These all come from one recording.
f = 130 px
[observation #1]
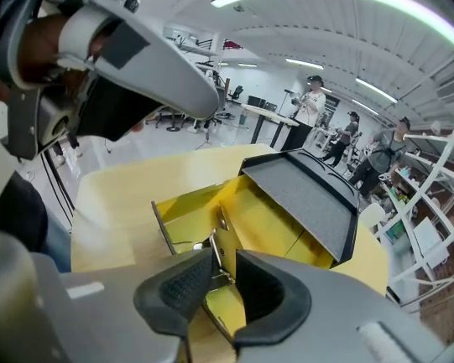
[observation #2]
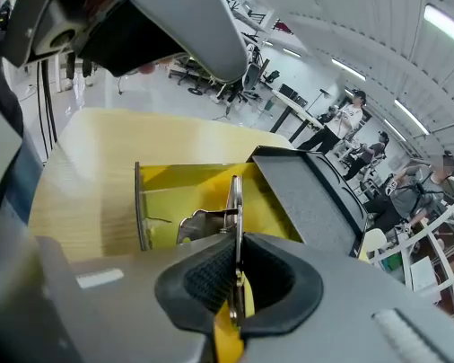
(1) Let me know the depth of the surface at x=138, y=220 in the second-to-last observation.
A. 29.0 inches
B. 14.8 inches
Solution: A
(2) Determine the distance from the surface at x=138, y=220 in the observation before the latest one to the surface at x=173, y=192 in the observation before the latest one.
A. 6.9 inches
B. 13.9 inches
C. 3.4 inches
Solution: B
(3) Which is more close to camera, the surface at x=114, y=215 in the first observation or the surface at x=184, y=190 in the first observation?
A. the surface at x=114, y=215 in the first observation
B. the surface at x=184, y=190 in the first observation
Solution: A
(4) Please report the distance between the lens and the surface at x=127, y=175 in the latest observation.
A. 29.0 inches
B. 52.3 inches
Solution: A
